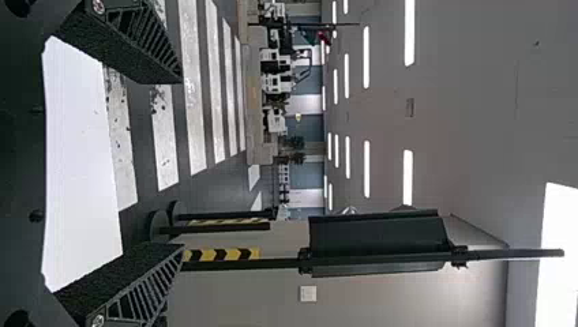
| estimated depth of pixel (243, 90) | 21.0 ft. |
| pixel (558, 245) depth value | 5.9 ft. |
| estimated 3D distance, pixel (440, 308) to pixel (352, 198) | 19.6 ft. |
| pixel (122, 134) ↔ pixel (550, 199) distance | 9.0 ft. |
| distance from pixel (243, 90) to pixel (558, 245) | 18.8 ft. |
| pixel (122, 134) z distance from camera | 6.2 ft. |
